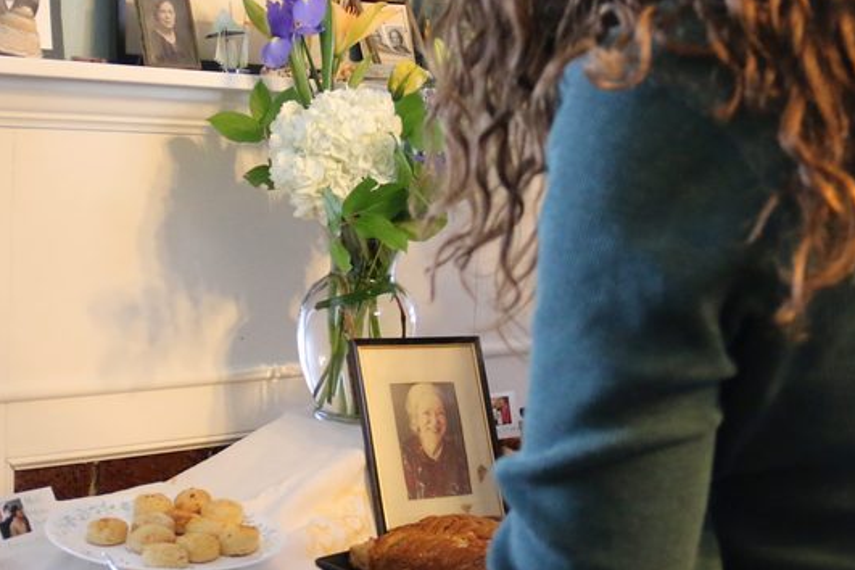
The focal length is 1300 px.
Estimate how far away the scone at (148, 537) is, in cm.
137.8
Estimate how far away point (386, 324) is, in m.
1.800
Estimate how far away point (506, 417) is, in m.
1.814
